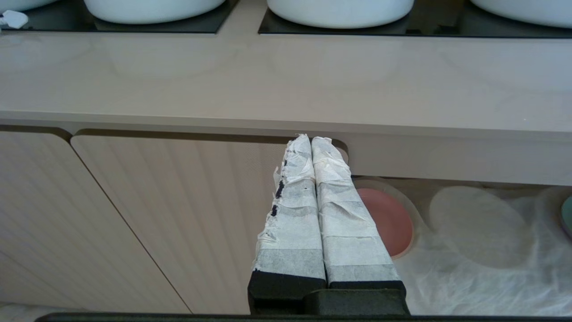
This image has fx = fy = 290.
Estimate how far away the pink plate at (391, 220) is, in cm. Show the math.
Physical span ~ 17.6 cm
Endpoints: (376, 190), (407, 250)
Apparent span = sqrt((407 - 376)**2 + (250 - 190)**2) = 68 px
Depth = focal length * physical span / apparent span = 290 * 17.6 / 68 = 75.1 cm
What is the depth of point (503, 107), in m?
0.380
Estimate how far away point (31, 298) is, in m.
1.028
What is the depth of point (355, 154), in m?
0.405
